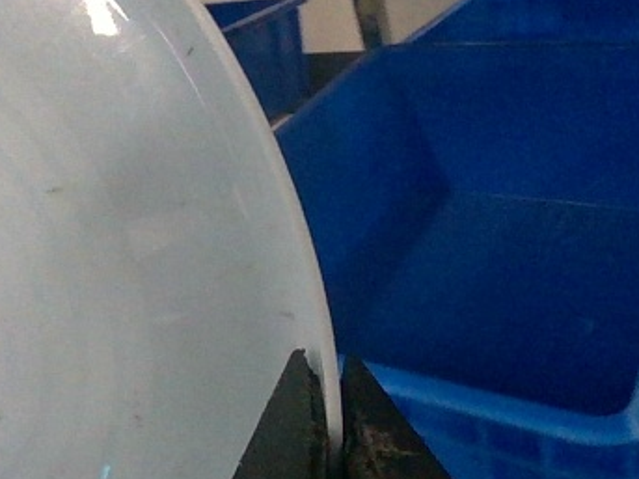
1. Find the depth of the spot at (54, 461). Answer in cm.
12.2 cm from the camera.
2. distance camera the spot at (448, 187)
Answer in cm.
Looks like 82.5 cm.
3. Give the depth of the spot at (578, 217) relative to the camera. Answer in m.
Its depth is about 0.750 m.
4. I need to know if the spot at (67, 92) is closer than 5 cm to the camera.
No
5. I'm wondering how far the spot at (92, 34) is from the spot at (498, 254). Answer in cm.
~66.2 cm
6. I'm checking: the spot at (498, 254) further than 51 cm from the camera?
Yes
